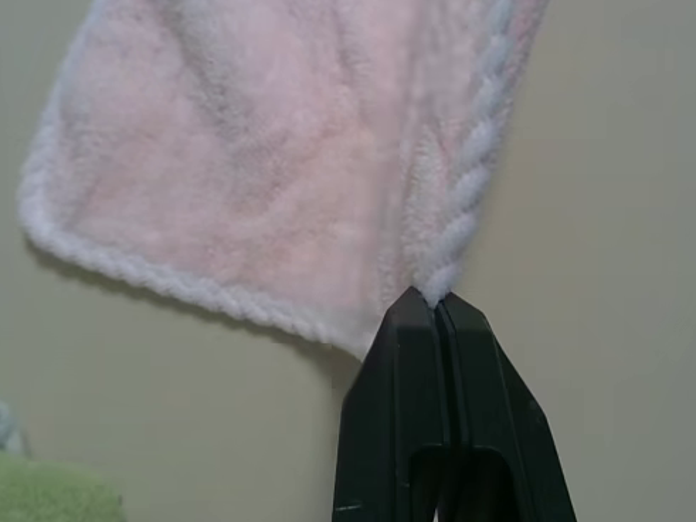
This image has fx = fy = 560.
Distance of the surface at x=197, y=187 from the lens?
Estimated at 175 millimeters.
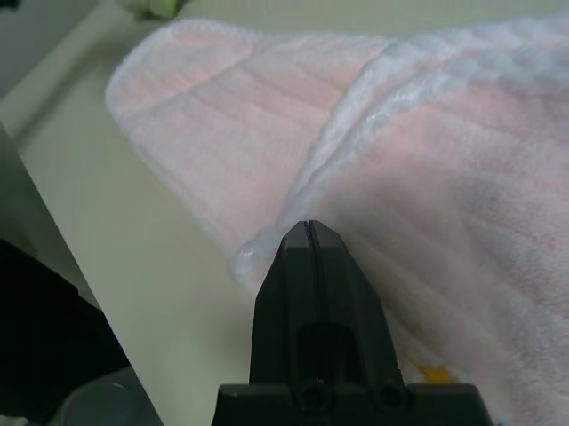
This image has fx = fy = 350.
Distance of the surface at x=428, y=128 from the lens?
Estimated at 124 millimeters.
